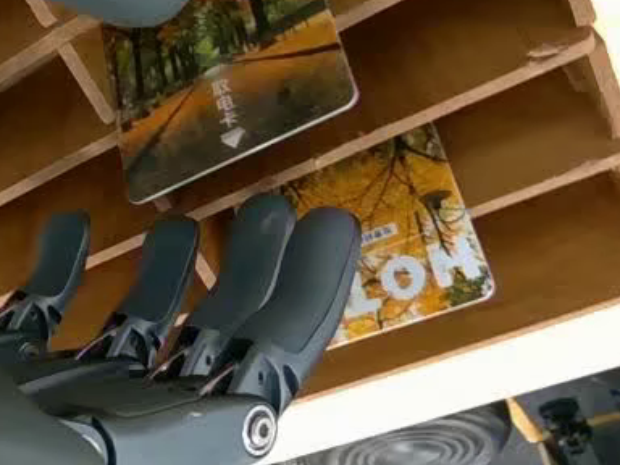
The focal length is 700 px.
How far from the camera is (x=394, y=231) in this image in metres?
0.165

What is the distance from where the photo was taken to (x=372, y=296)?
162 millimetres

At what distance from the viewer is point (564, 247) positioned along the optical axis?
18.1 centimetres

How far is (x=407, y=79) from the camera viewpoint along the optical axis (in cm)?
16.1

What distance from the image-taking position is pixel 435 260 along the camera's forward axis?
6.33 inches

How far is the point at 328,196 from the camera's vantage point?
0.560ft

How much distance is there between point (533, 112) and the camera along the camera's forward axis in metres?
0.175

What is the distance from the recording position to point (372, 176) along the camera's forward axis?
0.169 meters

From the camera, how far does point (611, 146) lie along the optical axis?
0.158 m
